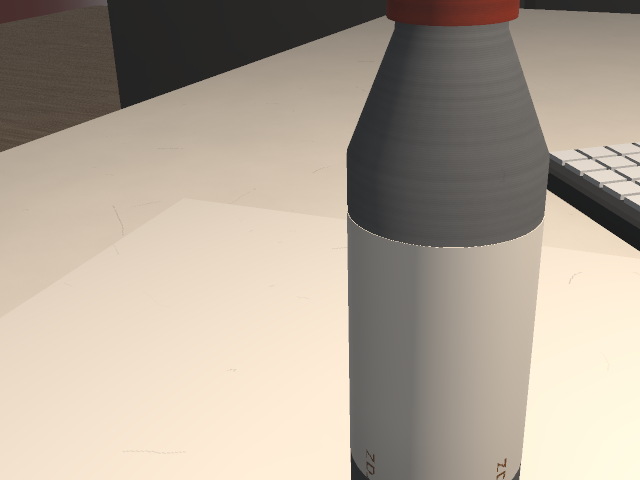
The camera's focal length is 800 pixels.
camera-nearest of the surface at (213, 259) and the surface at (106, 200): the surface at (213, 259)
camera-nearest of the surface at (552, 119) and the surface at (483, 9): the surface at (483, 9)
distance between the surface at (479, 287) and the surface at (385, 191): 3.1 cm
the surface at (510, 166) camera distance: 17.8 cm
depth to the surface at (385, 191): 18.3 cm
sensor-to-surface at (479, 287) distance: 18.6 cm
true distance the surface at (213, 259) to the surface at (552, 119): 32.5 cm
